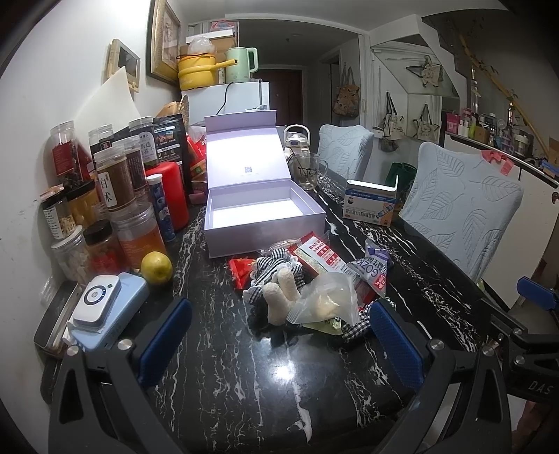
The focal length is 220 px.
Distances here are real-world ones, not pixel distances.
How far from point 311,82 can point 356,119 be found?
5.825 ft

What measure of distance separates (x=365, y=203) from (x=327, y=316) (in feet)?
1.070

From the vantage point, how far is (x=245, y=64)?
93.6cm

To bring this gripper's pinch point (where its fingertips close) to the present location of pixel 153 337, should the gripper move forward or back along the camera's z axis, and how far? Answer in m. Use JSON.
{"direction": "back", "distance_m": 0.061}

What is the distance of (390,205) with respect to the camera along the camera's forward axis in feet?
1.395

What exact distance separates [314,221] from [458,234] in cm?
49.3

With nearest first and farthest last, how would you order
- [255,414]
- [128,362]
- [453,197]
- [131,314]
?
[128,362], [255,414], [131,314], [453,197]

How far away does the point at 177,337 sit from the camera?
8.6 centimetres

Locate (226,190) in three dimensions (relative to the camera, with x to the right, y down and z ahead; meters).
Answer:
(-0.134, -0.118, 0.536)

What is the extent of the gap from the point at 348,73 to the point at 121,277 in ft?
9.073

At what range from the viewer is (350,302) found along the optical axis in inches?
7.81

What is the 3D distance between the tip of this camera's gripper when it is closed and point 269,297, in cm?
8.8

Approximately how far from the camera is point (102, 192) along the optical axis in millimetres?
264

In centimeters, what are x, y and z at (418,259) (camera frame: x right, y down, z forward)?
(26.7, 4.5, 34.4)

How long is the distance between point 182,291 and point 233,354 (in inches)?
5.50

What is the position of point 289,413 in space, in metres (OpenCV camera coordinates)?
(0.010, 0.171, 0.154)

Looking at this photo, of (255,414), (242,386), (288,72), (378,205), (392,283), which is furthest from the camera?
(288,72)

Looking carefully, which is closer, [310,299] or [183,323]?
[183,323]

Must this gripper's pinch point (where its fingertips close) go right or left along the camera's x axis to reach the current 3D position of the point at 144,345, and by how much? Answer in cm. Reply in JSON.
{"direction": "left", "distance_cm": 5.2}

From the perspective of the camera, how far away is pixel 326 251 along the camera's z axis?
30.6cm

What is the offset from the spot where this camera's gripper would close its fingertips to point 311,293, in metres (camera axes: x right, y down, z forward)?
(0.036, 0.027, 0.096)

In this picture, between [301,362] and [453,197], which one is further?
[453,197]

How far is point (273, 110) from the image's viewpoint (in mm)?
588

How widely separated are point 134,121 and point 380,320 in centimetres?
50.4

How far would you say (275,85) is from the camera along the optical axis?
10.736 ft

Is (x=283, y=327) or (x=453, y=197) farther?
(x=453, y=197)

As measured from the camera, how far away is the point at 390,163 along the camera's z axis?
2.094 meters
